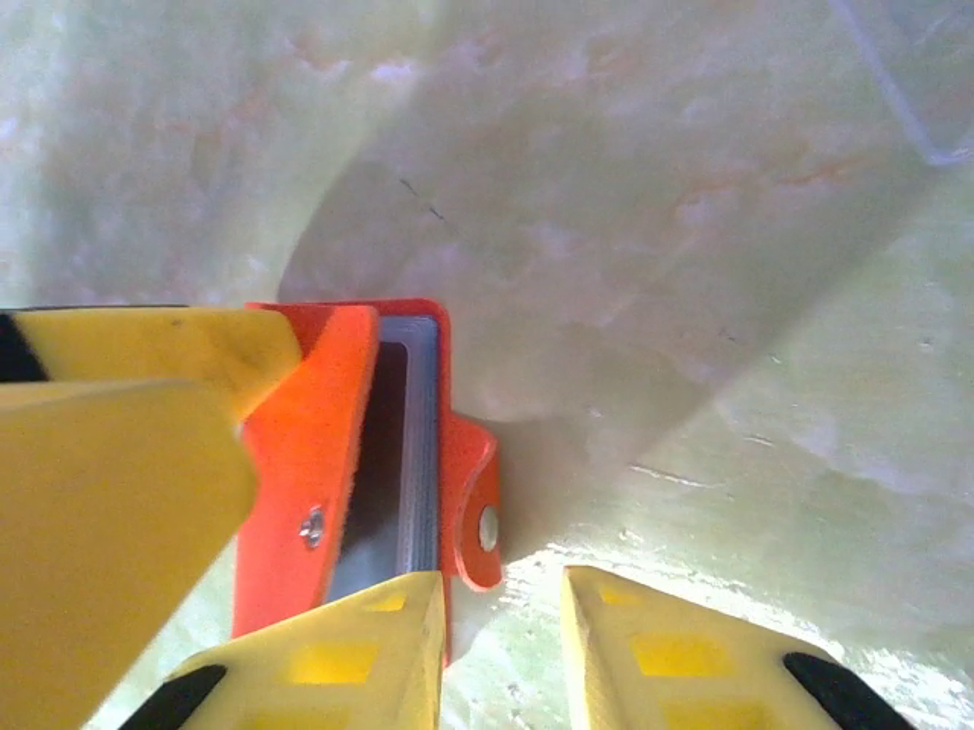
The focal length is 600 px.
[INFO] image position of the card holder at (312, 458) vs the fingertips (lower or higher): higher
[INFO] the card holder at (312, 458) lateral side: left
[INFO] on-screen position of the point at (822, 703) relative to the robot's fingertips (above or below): below
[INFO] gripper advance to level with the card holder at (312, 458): 5.0 centimeters
